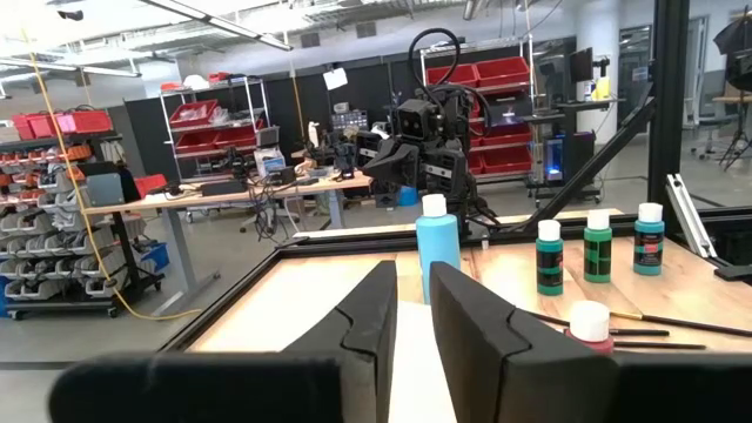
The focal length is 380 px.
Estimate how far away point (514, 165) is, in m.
4.31
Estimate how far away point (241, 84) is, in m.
4.71
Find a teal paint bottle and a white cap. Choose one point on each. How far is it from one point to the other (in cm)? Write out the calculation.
Teal paint bottle: at (649, 225), depth ≈ 51.7 cm
White cap: at (589, 316), depth ≈ 30.3 cm
Offset in the image plane ≈ 21.3 cm
Depth offset = 51.7 − 30.3 = 21.4 cm
Straight-line distance = √(offset in the image plane² + depth offset²) = √(21.3² + 21.4²) = 30.2 cm
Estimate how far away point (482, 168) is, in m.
4.39
